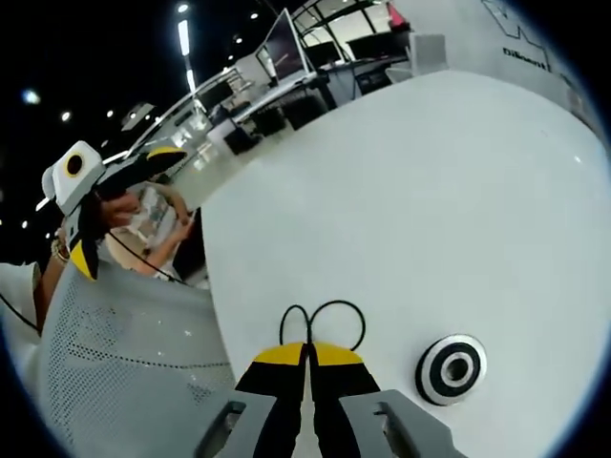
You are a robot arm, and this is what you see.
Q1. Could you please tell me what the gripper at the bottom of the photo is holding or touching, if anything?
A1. It appears to be holding a thin black cord or cable that forms loops.

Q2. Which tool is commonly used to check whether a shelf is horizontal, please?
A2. A spirit level

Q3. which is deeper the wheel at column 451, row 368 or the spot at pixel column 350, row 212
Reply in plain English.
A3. The spot at pixel column 350, row 212 lies farther out.

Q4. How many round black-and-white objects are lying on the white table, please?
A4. There is one round black-and-white object on the table.

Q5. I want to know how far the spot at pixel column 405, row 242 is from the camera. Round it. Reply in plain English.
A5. The camera is 0.15 metres from the spot at pixel column 405, row 242.

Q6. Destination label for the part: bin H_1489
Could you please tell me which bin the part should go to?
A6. Bin H_1489

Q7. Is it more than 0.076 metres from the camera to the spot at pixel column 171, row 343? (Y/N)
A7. Y

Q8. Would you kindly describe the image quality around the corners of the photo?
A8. The corners are dark, and the view is curved as if through a fisheye lens.

